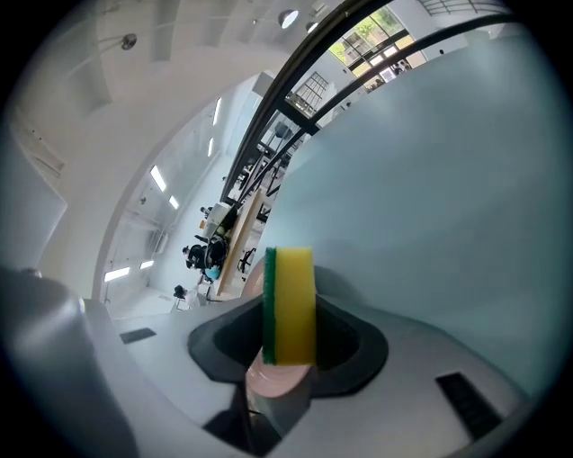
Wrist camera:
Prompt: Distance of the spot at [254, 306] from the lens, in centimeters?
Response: It's roughly 7.8 cm from the lens.

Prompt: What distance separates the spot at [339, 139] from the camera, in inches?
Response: The spot at [339, 139] sits about 11.7 in away.

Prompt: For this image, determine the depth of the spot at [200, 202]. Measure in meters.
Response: Roughly 5.188 m from the viewpoint.

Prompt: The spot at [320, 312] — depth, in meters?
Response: 0.078 m or so.

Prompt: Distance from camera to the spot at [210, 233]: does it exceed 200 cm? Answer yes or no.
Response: no

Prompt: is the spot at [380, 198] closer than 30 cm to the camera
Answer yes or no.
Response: yes

